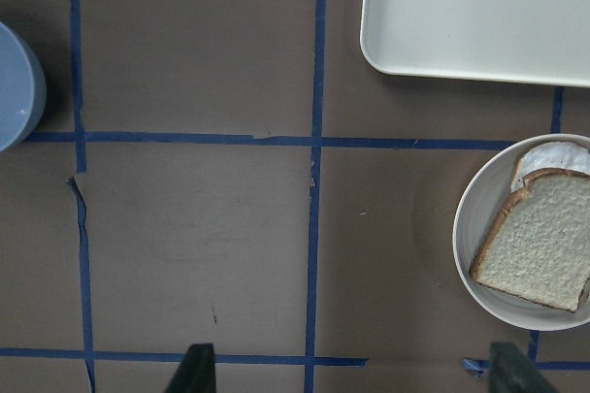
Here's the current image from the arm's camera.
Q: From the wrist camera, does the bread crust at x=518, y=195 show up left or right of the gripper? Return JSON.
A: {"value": "right"}
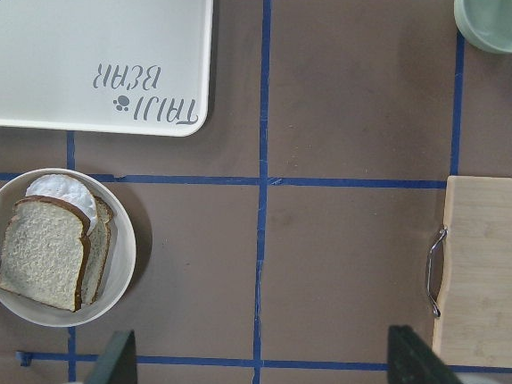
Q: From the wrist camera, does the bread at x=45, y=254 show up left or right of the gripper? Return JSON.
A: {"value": "left"}
